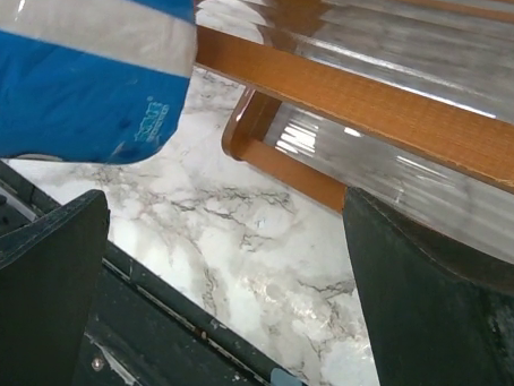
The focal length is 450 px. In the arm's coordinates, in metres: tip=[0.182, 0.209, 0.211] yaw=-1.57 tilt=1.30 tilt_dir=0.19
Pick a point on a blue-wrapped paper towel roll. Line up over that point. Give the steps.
Blue-wrapped paper towel roll: at (36, 32)
Where the gripper would land: (393, 255)
Gap right in the picture ~ -0.037 m
Gap up in the picture ~ 0.049 m
Picture right, in the arm's axes = (cos(yaw), sin(yaw)) = (cos(-1.57), sin(-1.57)) = (0.001, -1.000)
Picture up, in the arm's axes = (-sin(yaw), cos(yaw)) = (1.000, 0.001)
Move = gap right * picture right + gap up * picture up = -0.037 * (0.001, -1.000) + 0.049 * (1.000, 0.001) = (0.049, 0.037) m
Target = tip + move = (0.182, 0.209) + (0.049, 0.037) = (0.231, 0.246) m
Length of the move = sqrt(0.049**2 + 0.037**2) = 0.061 m
Lined up already (within 0.02 m)? 0.061 >= 0.02, so no
